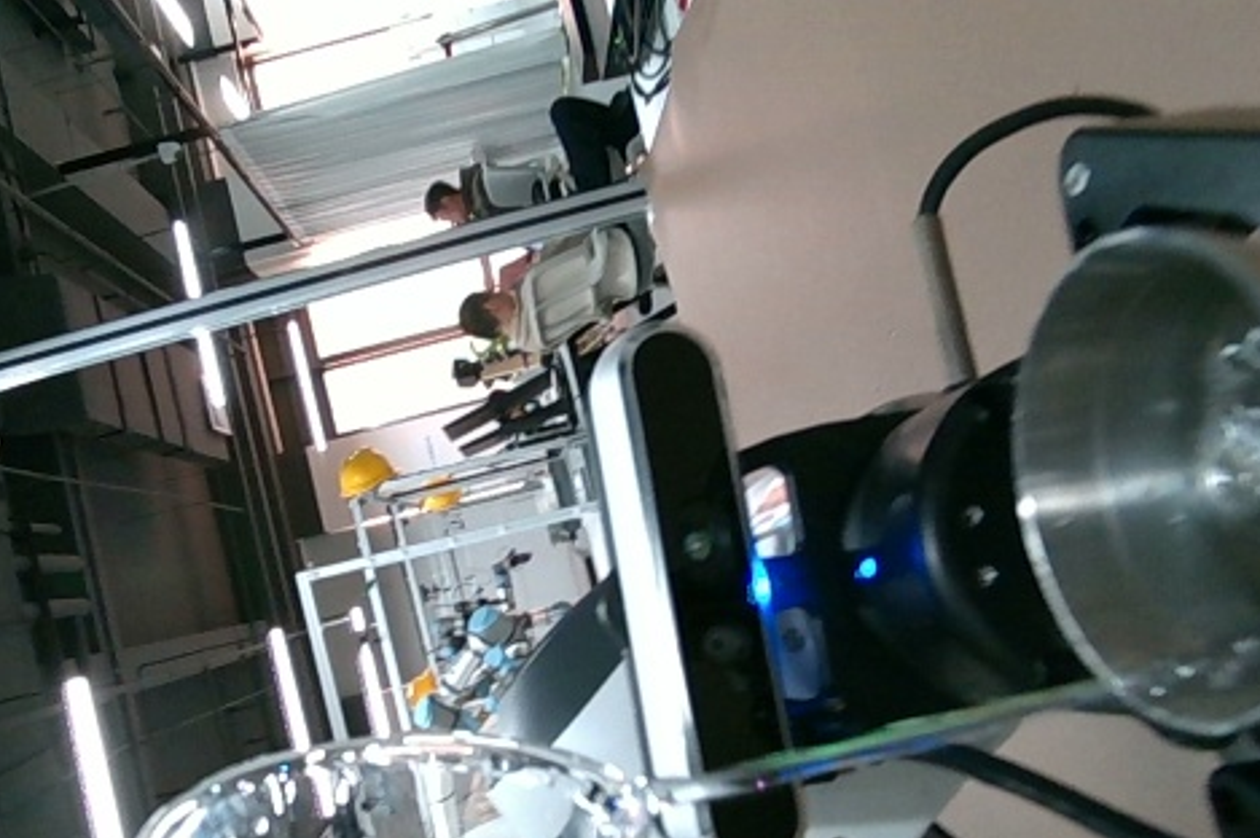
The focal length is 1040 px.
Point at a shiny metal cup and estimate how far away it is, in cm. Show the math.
Location: (1188, 412)
Edges: (1188, 232), (1188, 734)
Apparent size = 734 - 232 = 502 px
Actual size: about 6.4 cm
Distance from the camera = focal length * actual size / apparent size = 1040 * 6.4 / 502 = 13.3 cm
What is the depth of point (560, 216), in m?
1.369
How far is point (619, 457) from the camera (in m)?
0.187
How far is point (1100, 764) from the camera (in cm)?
52.8
